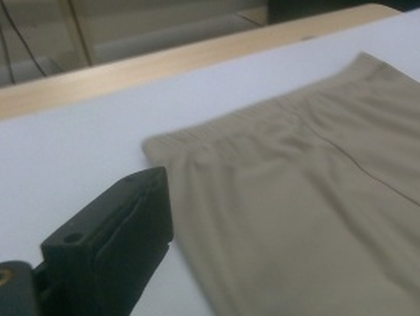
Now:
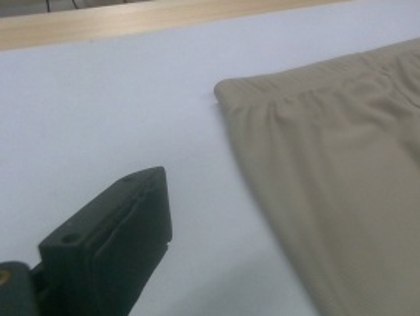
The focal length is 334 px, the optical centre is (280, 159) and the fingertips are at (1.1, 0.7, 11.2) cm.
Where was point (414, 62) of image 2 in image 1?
[321, 100]
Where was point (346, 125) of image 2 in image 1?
[258, 162]
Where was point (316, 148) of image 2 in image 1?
[228, 186]
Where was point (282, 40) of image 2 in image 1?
[207, 93]
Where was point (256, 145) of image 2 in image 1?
[175, 190]
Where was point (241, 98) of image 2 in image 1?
[164, 151]
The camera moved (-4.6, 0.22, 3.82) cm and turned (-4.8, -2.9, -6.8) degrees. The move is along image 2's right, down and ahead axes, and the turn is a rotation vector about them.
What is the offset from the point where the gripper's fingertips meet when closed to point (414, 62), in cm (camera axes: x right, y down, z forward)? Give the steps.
Same point in image 1: (321, 100)
Lens distortion: small
With the camera's turn undone = (321, 100) rotated by (4.8, 2.9, 6.8) degrees = (348, 77)
Disparity in x = 348 - 414 = -66 px
Pixels from centre = 348 - 280 = 68 px
Depth = (focal length * move right - pixels from centre * move ahead) / disparity = (334 * (-4.6) - 68 * 3.82) / (-66) = (-1536.4 - 259.76) / (-66) = -1796.16 / (-66) = 27.2 cm
Right of the camera: about 11.1 cm
Down from the camera: about -8.0 cm
From the fingertips = (right, down, depth) - fingertips = (11.1, -8.0, 27.2) - (1.1, 0.7, 11.2) = (10.0, -8.7, 16.0) cm
Would the fingertips close on that exact spot? no
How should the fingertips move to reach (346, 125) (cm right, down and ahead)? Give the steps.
Same point in image 1: (258, 162)
Lens distortion: small
With the camera's turn undone = (258, 162) rotated by (4.8, 2.9, 6.8) degrees = (276, 132)
Disparity in x = 276 - 346 = -70 px
Pixels from centre = 276 - 280 = -4 px
Depth = (focal length * move right - pixels from centre * move ahead) / disparity = (334 * (-4.6) - (-4) * 3.82) / (-70) = (-1536.4 - (-15.28)) / (-70) = -1521.12 / (-70) = 21.7 cm
Right of the camera = (x - centre x) * depth / focal length = (346 - 280) * 21.7 / 334 = 4.3 cm
Down from the camera = (y - centre y) * depth / focal length = (125 - 159) * 21.7 / 334 = -2.2 cm
From the fingertips = (right, down, depth) - fingertips = (4.3, -2.2, 21.7) - (1.1, 0.7, 11.2) = (3.2, -2.9, 10.5) cm
Would the fingertips close on that exact spot? no
